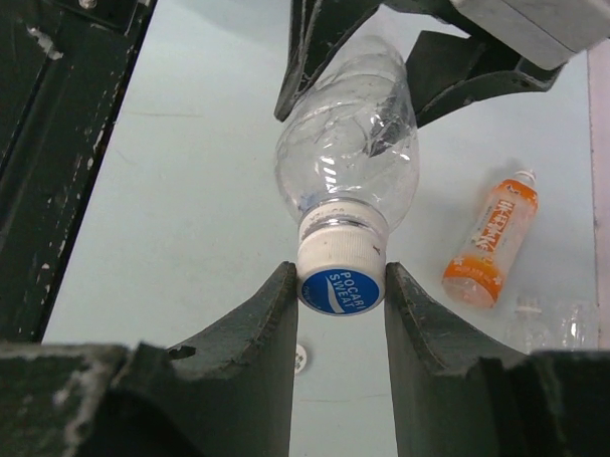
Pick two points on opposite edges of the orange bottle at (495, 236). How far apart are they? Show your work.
True span: about 5.9 cm
Edges: (474, 227), (519, 247)
Span in pixels = sqrt((519 - 474)^2 + (247 - 227)^2) = 49 px
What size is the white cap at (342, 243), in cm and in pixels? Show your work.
True span: about 3.8 cm
Edges: (337, 315), (346, 201)
Span in pixels = sqrt((346 - 337)^2 + (315 - 201)^2) = 114 px
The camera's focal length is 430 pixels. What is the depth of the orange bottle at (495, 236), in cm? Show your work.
Distance from the camera = focal length * true span / span in pixels = 430 * 5.9 / 49 = 51.8 cm
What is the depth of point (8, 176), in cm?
34.8
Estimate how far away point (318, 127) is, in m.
0.17
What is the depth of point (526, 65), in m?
0.17
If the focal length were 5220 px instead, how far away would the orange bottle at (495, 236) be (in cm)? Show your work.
Distance from the camera = focal length * true span / span in pixels = 5220 * 5.9 / 49 = 628.5 cm
